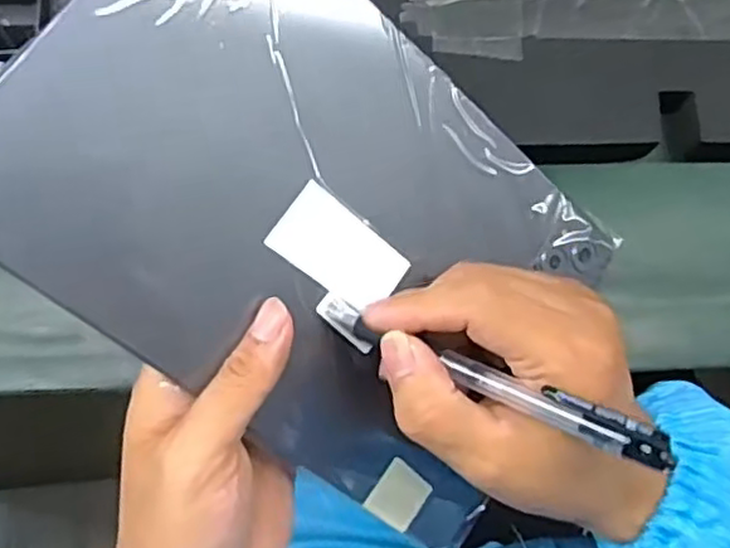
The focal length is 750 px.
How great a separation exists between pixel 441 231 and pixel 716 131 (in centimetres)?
17.6

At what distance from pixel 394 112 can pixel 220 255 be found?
93mm

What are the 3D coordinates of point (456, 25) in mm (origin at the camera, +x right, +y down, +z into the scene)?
(49, -135, 396)

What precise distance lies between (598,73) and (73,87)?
26.8cm

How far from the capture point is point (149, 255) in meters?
0.28

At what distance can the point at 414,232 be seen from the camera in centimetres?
32.1

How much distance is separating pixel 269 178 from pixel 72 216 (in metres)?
0.07

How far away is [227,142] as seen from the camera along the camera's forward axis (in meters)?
0.29

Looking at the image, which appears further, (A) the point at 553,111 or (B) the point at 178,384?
(A) the point at 553,111

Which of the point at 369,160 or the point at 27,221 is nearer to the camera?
the point at 27,221

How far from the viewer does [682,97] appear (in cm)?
39.4

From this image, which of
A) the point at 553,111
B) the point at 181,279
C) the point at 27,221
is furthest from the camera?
the point at 553,111

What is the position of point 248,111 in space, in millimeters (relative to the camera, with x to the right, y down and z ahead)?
(-45, -64, 291)

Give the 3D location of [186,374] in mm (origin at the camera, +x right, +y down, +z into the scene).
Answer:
(-67, 37, 288)

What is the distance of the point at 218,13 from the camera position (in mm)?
282

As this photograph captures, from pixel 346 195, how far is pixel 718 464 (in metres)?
0.18

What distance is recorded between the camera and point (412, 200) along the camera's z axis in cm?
31.9

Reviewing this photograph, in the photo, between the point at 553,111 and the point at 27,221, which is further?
the point at 553,111

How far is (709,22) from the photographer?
398 millimetres

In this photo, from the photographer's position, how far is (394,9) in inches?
15.59

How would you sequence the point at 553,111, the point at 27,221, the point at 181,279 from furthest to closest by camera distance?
the point at 553,111 > the point at 181,279 > the point at 27,221

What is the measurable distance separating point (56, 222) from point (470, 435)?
0.536 feet

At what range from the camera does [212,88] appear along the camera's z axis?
286 millimetres
